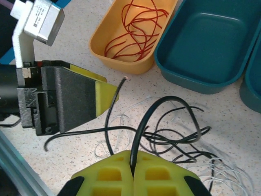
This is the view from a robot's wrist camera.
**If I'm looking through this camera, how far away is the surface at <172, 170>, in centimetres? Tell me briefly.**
6.7 cm, roughly.

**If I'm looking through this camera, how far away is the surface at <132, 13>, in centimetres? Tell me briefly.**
46.6 cm, roughly.

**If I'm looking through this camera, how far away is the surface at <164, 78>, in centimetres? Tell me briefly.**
35.9 cm, roughly.

